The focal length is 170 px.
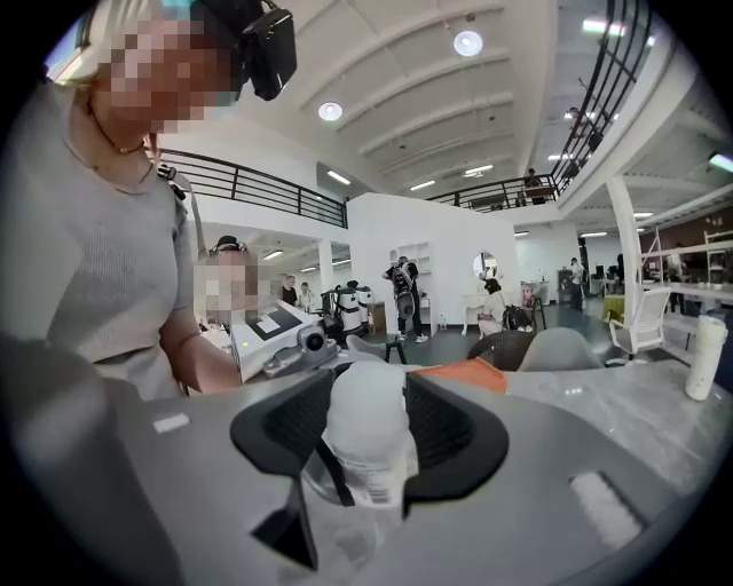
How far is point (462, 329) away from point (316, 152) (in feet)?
19.114

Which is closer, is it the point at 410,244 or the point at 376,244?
the point at 410,244

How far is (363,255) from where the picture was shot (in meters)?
4.424

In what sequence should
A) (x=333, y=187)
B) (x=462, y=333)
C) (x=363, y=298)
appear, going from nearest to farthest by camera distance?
(x=462, y=333) → (x=363, y=298) → (x=333, y=187)

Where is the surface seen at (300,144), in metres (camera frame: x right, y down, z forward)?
(-1.877, -3.816, 3.631)

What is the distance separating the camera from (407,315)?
2827 millimetres

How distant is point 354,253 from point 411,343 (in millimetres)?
2837

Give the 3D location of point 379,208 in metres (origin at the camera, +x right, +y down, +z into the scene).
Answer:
(0.210, -1.972, 4.076)

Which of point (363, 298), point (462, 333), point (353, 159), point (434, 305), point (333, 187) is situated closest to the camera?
point (462, 333)

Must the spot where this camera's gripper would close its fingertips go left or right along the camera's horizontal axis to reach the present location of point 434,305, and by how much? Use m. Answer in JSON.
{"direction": "right", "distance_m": 1.297}

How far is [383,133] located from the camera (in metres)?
4.601

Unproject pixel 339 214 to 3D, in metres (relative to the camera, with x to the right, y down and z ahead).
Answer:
(-0.930, -2.165, 4.820)

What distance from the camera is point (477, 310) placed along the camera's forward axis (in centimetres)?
286.8

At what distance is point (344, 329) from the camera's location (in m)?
3.255

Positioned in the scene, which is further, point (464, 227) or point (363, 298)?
point (363, 298)

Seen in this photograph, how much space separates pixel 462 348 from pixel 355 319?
2.075 meters

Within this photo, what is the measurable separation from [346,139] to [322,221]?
3.533 meters

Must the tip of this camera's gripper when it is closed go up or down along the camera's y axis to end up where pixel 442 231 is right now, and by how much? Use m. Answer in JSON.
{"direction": "up", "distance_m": 1.206}

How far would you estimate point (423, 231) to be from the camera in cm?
350.1

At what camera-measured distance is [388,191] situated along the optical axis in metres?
7.006

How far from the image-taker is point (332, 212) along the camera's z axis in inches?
178.65

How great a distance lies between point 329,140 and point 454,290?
557.6 cm

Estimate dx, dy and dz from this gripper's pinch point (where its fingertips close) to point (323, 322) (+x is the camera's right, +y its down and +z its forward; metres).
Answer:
(-0.778, 0.511, 2.657)

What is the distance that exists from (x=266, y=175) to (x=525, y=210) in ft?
20.041

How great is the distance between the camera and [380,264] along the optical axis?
13.450 feet

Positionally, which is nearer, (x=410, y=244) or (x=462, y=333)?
(x=462, y=333)

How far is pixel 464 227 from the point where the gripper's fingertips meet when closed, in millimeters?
3728
